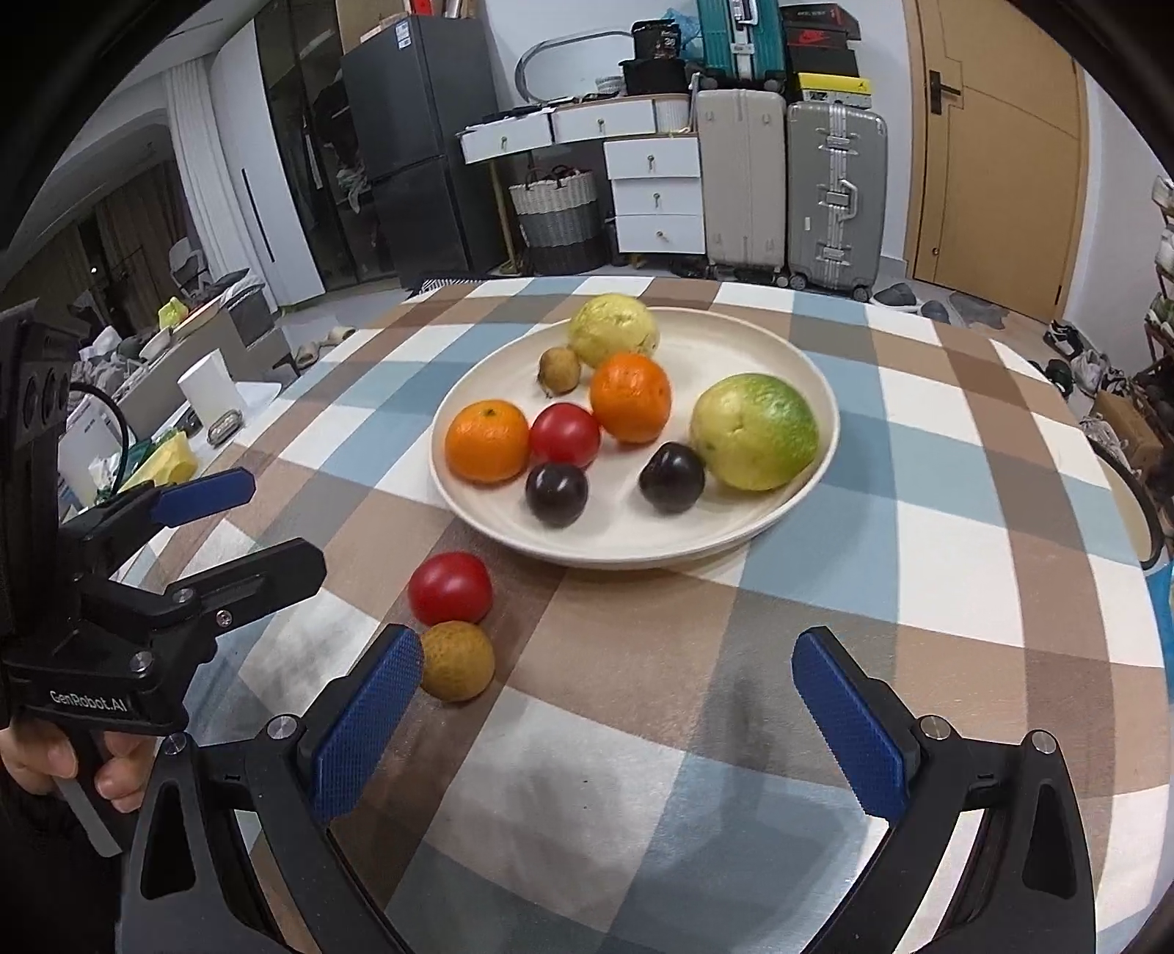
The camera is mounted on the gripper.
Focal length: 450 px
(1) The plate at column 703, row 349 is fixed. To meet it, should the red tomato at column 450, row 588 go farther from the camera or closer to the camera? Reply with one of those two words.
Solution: Farther.
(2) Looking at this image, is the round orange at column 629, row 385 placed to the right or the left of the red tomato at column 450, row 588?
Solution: Right.
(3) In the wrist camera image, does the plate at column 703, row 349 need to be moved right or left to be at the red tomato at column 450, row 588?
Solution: Left.
